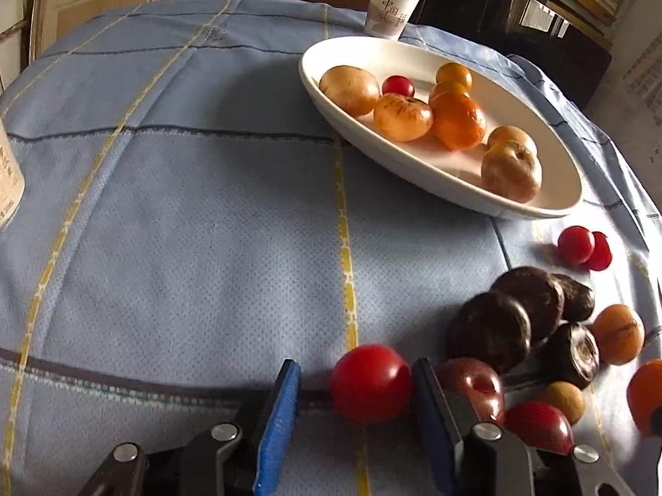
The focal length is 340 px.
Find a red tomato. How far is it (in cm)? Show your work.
Position in the image: (370, 383)
Opposite edges: (330, 393), (410, 374)
Span in the image = √((410 − 330)² + (393 − 374)²) = 82 px
Actual span ≈ 2.9 cm
Distance = focal length × actual span / span in the image = 340 × 2.9 / 82 = 12.0 cm
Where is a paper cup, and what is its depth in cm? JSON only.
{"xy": [390, 9], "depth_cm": 33.7}
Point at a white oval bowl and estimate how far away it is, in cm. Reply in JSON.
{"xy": [553, 200], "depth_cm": 22.8}
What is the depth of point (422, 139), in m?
0.230
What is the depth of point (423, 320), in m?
0.161
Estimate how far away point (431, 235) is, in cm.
19.1
